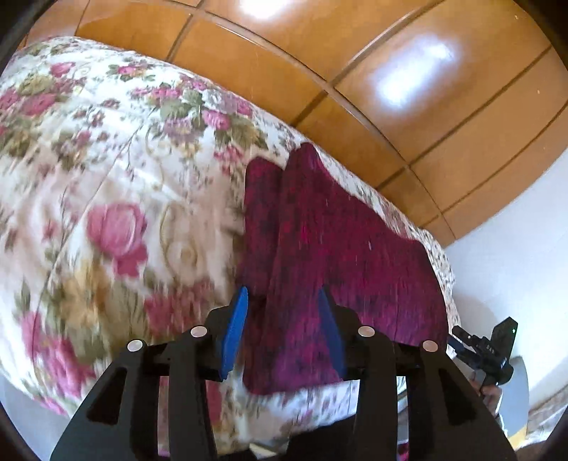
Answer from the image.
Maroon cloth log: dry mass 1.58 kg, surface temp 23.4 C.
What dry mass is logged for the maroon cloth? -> 1.58 kg
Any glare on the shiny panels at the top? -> Yes, bright light reflections
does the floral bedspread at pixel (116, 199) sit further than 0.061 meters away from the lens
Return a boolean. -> true
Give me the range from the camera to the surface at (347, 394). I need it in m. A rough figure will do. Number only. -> 0.19
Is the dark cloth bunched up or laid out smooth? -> It's folded over itself into a loose bundle with some creases.
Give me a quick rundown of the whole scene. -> A gripper with blue-lined fingers is over a floral-covered surface with a dark maroon cloth on it. Glossy brown panels run along the back, and a second black gripper is visible at the right edge.
